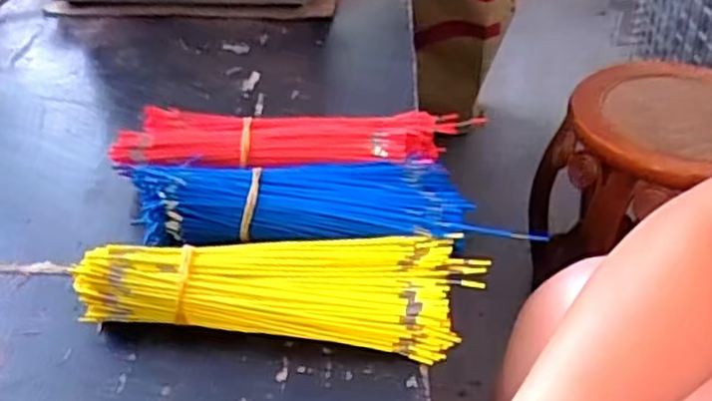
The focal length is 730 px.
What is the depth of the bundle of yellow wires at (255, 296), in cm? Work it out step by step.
Edge pixels: (70, 272), (451, 321)
Actual size ≈ 26.0 cm
Apparent size = √((451 - 70)² + (321 - 272)²) = 384 px
Distance = focal length · actual size / apparent size = 730 · 26.0 / 384 = 49.4 cm
